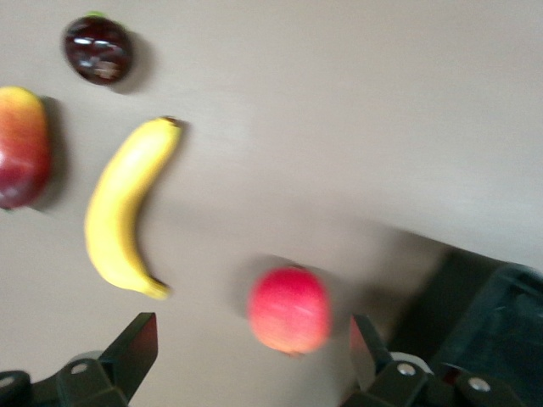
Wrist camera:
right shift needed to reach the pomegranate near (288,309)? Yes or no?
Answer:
Yes.
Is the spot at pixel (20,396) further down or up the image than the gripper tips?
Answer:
Down.
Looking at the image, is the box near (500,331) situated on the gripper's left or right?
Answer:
Right.
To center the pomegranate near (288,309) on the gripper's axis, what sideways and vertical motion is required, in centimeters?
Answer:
2.3 cm right and 3.7 cm down.
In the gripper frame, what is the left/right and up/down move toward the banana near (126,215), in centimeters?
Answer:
14.0 cm left and 3.8 cm up.
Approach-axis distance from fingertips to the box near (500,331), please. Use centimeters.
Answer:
Approx. 16.8 cm.
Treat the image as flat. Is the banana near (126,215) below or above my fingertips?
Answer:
Above.
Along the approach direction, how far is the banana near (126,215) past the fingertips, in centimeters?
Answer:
Approx. 17.3 cm.
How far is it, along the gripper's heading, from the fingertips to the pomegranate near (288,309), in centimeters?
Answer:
Approx. 11.6 cm.
